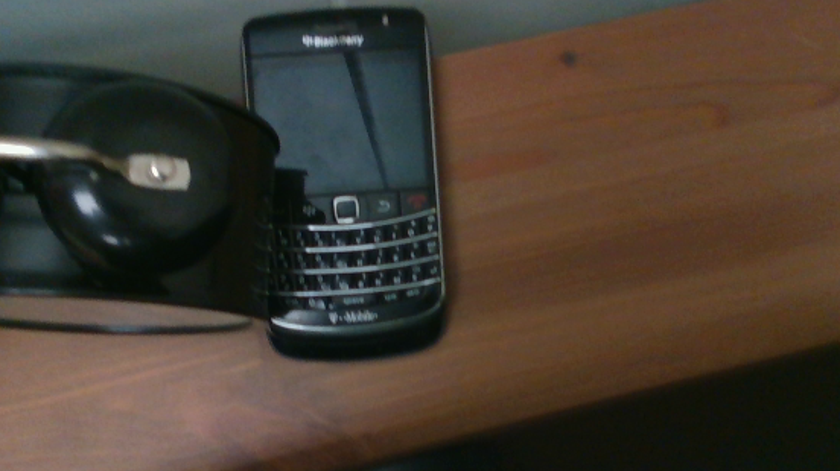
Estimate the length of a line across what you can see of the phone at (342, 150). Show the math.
Physical size ≈ 10.9 cm
Opposite edges: (333, 9), (356, 355)
Size in pixels = sqrt((356 - 333)^2 + (355 - 9)^2) = 347 px
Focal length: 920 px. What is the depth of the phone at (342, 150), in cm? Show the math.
Depth = focal length * physical size / size in pixels = 920 * 10.9 / 347 = 28.9 cm
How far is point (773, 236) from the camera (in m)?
0.305
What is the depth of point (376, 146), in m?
0.290
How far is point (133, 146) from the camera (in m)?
0.188
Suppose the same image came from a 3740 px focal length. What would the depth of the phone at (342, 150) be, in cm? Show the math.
Depth = focal length * physical size / size in pixels = 3740 * 10.9 / 347 = 117.5 cm
